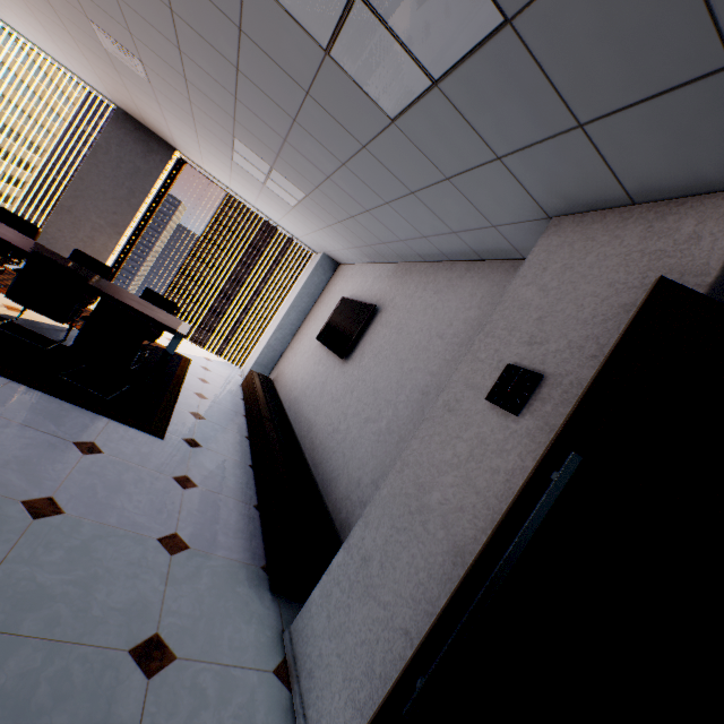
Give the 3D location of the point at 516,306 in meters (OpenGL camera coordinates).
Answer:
(0.87, 0.31, -2.03)

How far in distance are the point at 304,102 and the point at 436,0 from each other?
1457mm

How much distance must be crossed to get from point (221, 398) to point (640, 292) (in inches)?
206

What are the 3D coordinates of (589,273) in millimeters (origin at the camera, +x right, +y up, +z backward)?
(1096, 427, -1740)

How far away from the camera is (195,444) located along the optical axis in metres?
3.74

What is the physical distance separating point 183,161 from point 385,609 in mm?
7900

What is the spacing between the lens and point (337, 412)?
407cm

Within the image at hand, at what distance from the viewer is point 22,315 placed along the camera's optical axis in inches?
157

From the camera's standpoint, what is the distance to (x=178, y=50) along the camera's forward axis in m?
2.98

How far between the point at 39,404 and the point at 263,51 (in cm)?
307

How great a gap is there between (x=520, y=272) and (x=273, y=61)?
210 cm

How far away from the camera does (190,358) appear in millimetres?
6516

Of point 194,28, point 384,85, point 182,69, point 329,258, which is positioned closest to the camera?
point 384,85

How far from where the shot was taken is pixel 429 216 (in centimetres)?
309

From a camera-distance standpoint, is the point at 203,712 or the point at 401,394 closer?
the point at 203,712

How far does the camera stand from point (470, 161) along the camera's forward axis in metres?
2.13

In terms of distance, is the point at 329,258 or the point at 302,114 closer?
the point at 302,114

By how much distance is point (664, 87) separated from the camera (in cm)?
122

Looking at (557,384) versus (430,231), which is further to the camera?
(430,231)

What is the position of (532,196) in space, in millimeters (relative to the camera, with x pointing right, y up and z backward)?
(985, 959, -2094)

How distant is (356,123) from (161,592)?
311cm

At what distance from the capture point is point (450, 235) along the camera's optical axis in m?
3.18

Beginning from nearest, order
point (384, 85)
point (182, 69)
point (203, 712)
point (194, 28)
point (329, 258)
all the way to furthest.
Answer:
point (203, 712)
point (384, 85)
point (194, 28)
point (182, 69)
point (329, 258)
